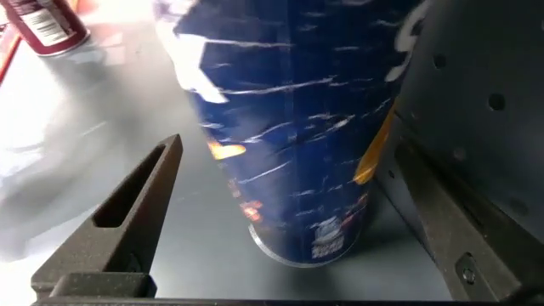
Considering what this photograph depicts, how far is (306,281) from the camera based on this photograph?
142mm

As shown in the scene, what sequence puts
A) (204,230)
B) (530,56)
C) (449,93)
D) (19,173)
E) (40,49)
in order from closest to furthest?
(530,56) → (449,93) → (204,230) → (19,173) → (40,49)

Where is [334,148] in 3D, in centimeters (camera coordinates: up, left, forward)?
(0.1, -1.7, 7.4)

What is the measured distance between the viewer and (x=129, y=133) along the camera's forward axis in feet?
0.744

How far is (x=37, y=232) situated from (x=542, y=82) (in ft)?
0.841

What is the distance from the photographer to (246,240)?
0.159m

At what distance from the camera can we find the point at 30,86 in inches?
11.49

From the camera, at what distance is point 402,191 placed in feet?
0.489

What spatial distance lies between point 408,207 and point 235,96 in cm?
12.7

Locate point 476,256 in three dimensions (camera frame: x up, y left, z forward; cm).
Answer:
(-2.8, -5.6, 7.4)

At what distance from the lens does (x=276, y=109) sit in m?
0.062

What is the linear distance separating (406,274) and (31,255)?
217 millimetres

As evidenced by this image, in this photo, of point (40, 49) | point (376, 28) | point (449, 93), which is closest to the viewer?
point (376, 28)

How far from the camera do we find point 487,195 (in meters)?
0.097

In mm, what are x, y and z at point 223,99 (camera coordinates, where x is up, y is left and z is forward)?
(12, 11, 63)

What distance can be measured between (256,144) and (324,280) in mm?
101

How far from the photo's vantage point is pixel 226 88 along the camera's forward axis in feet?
0.197

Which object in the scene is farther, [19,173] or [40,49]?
[40,49]

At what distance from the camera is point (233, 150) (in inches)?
3.03

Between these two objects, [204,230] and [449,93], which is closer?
[449,93]

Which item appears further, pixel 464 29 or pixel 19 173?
pixel 19 173

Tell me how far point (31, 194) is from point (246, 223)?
0.163 m
